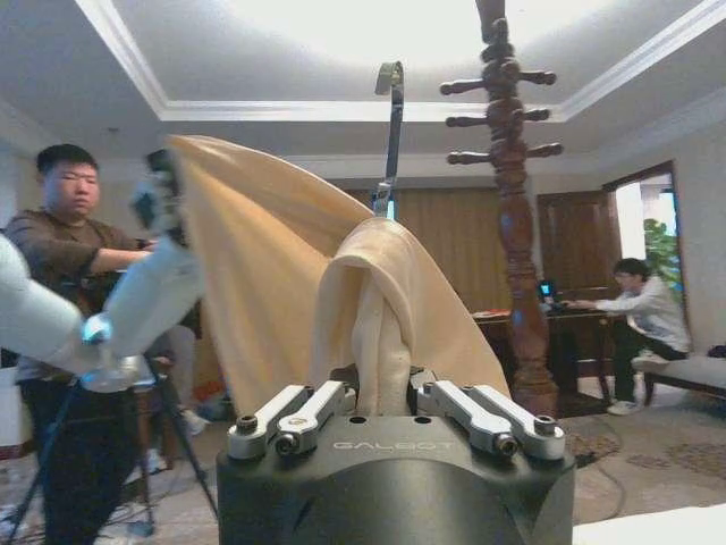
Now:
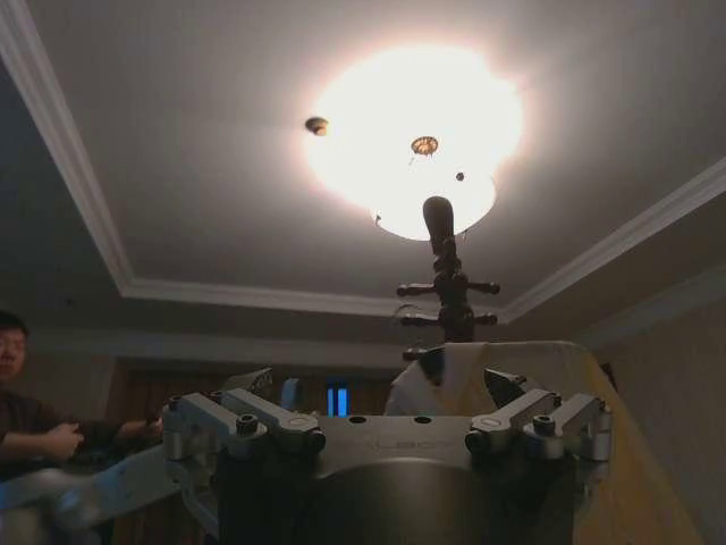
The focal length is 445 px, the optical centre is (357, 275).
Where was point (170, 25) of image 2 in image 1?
out of view
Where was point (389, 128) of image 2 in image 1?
out of view
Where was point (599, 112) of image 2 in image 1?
out of view
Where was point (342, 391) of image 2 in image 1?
[389, 203]
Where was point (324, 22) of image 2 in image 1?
out of view
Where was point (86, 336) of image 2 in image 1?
[138, 164]
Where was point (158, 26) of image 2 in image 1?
out of view
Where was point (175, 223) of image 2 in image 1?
[196, 32]
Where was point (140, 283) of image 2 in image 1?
[175, 105]
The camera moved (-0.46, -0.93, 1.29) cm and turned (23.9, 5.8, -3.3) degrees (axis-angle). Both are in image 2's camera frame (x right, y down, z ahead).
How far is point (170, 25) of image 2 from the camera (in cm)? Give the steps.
Same point in image 1: out of view, so can't triangulate
Depth ~ 157.4 cm
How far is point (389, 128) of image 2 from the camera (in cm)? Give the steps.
Same point in image 1: out of view, so can't triangulate
Depth ~ 203.5 cm
